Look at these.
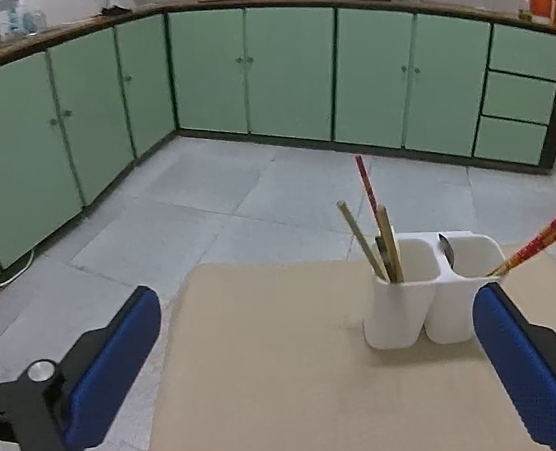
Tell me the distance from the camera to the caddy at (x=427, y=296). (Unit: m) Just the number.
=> 0.37
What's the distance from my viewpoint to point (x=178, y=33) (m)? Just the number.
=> 1.84
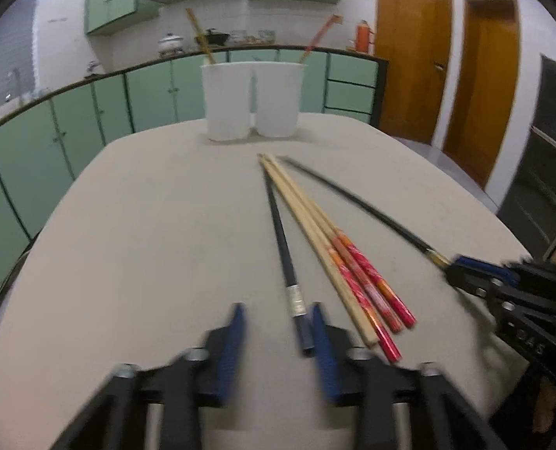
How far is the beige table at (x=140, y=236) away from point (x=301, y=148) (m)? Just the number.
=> 0.23
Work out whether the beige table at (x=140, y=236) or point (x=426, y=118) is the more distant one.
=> point (x=426, y=118)
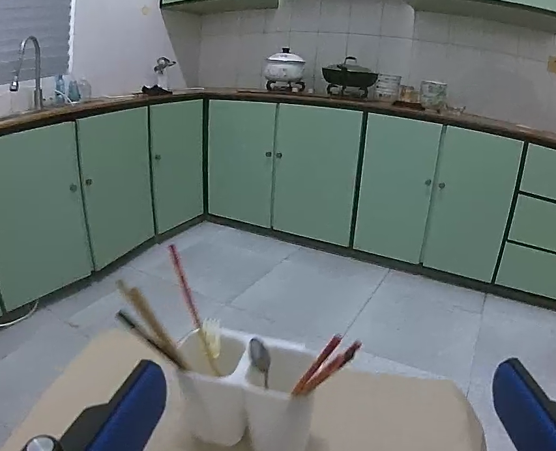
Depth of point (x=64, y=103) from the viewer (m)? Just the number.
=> 1.84
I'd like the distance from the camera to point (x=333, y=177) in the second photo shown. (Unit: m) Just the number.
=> 0.25
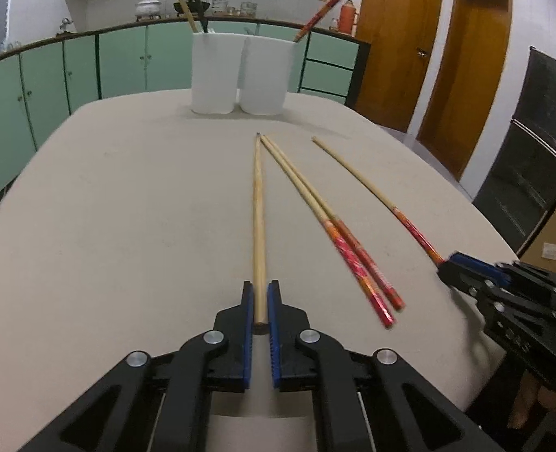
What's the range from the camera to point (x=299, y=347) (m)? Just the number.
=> 0.08
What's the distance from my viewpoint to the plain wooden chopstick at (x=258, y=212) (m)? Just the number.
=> 0.18
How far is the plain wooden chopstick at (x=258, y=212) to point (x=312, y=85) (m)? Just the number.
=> 1.78
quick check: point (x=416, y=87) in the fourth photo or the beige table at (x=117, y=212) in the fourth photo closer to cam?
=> beige table at (x=117, y=212) in the fourth photo
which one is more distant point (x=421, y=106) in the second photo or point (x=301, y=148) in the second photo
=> point (x=421, y=106) in the second photo
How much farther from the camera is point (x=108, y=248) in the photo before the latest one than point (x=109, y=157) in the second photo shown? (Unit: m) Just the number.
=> 1.43
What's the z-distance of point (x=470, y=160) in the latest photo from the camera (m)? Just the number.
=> 1.56
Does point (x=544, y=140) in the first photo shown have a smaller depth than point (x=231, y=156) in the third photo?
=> Yep.
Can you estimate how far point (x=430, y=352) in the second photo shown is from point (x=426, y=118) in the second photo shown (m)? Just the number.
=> 2.75
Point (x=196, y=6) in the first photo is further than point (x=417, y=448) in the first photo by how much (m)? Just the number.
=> 1.40
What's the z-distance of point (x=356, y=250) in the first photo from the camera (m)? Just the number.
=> 1.34
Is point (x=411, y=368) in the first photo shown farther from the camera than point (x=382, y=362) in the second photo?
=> Yep.
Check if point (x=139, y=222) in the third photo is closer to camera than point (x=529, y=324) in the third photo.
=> Nope.
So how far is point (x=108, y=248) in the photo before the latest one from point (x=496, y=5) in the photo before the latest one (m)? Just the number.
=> 2.06
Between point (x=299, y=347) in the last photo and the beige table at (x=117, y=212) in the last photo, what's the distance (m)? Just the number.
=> 0.15
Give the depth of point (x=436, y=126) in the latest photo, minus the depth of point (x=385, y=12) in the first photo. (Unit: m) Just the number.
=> 0.62
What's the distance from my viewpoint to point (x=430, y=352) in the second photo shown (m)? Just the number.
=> 0.10
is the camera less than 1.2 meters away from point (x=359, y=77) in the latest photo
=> Nope.
